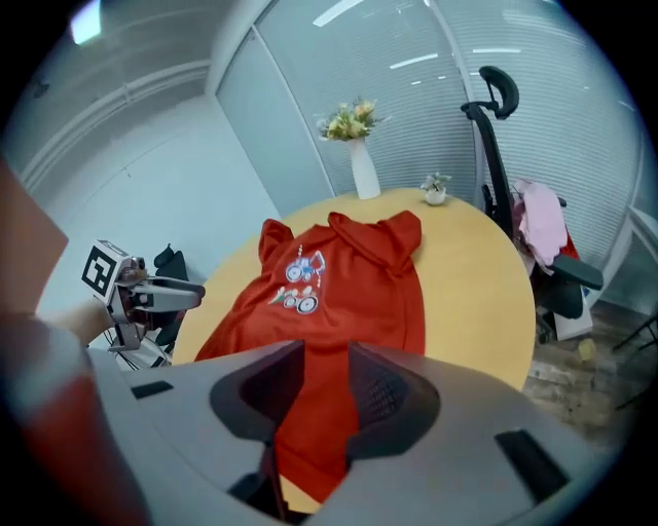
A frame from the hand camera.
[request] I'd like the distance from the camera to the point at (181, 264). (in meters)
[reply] 1.279 m
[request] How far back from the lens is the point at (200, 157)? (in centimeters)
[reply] 134.3 cm
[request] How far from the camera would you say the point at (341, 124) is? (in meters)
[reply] 0.415 m
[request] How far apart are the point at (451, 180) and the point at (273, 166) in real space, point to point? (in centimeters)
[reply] 167.9 cm
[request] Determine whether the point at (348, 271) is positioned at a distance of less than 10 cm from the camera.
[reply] no
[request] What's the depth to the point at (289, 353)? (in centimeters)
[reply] 9.2 cm
